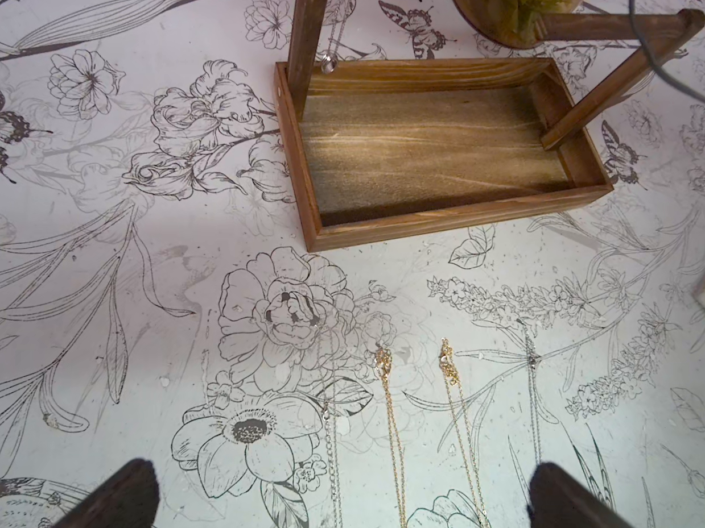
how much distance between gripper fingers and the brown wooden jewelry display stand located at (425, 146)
33.2 centimeters.
